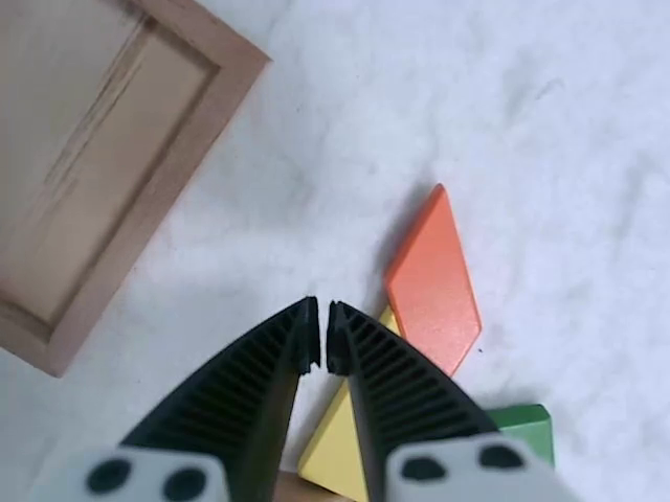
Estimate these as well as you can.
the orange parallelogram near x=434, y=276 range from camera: 5.6 inches
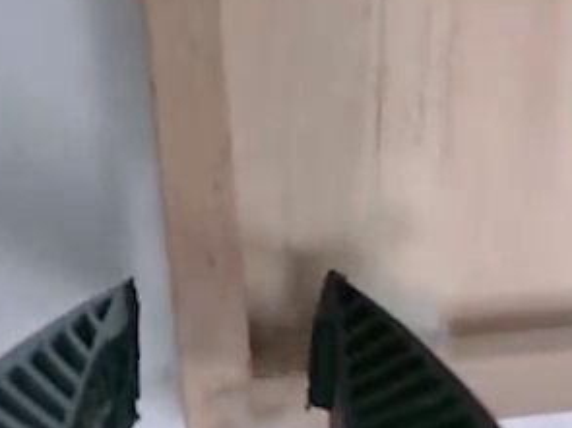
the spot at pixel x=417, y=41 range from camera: 4.9 inches
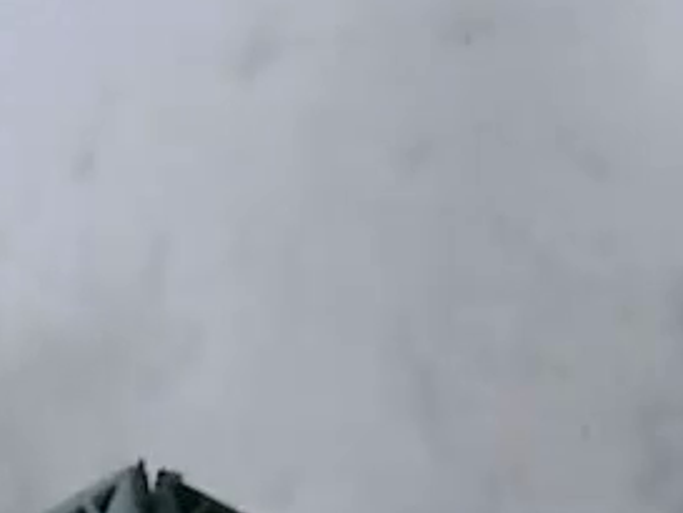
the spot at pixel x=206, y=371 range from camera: 6.3 inches
